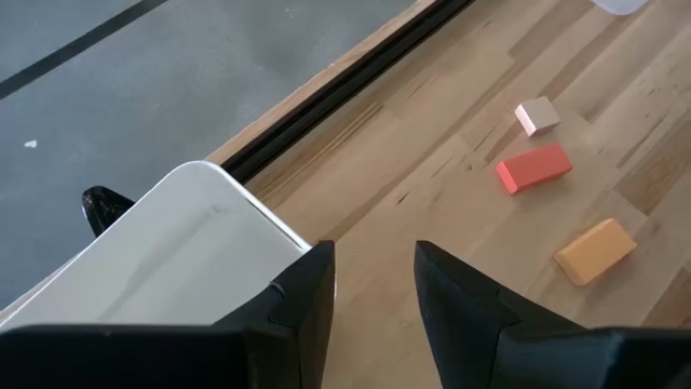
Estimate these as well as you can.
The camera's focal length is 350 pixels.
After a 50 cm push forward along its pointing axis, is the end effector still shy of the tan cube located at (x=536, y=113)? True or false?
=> false
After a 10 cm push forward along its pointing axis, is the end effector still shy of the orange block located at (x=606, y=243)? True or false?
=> true
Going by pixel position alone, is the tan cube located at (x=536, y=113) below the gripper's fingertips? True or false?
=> False.
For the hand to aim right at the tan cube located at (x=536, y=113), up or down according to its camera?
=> The gripper should go up.
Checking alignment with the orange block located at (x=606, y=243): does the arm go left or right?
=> Right.
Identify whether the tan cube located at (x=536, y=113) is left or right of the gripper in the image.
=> Right, judging by the image.
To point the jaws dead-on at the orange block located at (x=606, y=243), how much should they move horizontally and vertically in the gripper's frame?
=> Move the gripper 21.0 cm right and 8.2 cm down.
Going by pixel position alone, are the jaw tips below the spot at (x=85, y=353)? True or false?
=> False.
